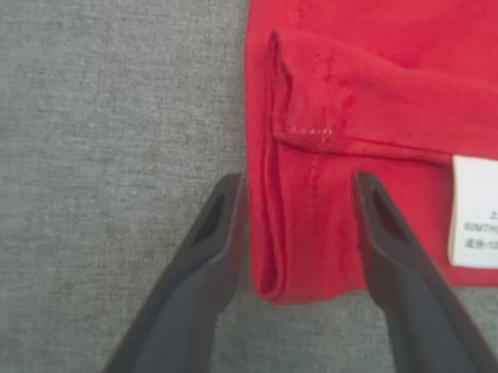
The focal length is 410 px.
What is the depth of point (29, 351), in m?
0.103
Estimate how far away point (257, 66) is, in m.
0.125
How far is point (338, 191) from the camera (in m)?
0.125
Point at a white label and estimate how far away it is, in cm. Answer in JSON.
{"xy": [495, 190], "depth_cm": 12.3}
